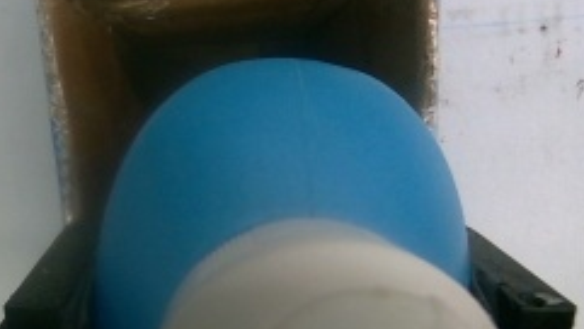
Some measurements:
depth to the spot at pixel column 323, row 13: 9.0 in
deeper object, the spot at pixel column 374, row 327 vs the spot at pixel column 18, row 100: the spot at pixel column 18, row 100
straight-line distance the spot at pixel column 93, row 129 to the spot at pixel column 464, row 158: 9.4 in
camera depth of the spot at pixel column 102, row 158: 6.8 in
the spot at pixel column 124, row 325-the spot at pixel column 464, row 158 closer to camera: the spot at pixel column 124, row 325
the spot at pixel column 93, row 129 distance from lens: 6.3 in
